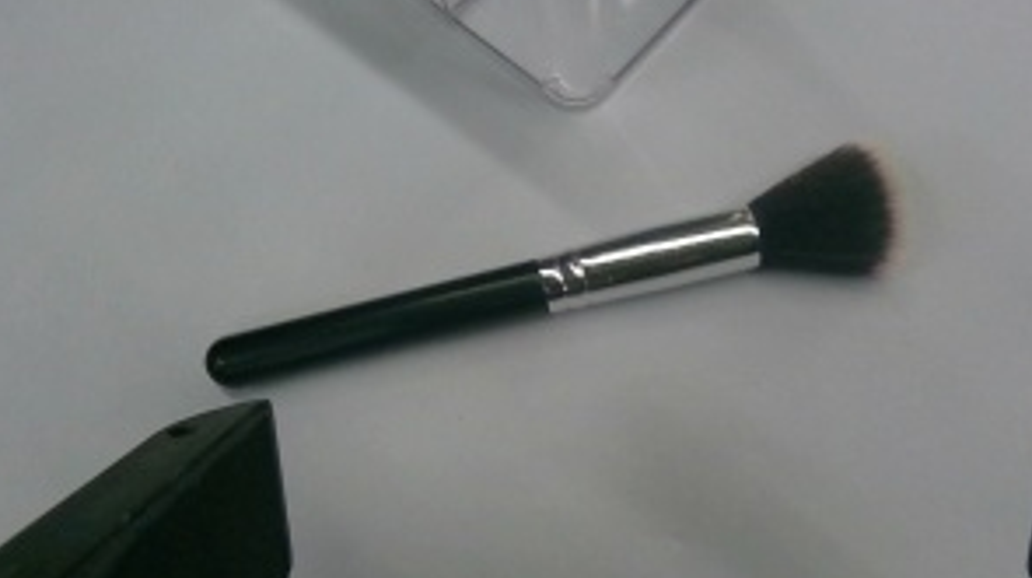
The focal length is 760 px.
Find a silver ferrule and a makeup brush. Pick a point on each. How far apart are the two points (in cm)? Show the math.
Silver ferrule: at (683, 253), depth ≈ 15.9 cm
Makeup brush: at (813, 225), depth ≈ 15.8 cm
Gap in the image plane ≈ 2.7 cm
Depth gap = 15.9 − 15.8 = 0.1 cm
Distance = √(gap in the image plane² + depth gap²) = √(2.7² + 0.1²) = 2.7 cm
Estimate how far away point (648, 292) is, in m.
0.165
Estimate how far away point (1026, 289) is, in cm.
16.3
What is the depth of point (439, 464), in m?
0.162
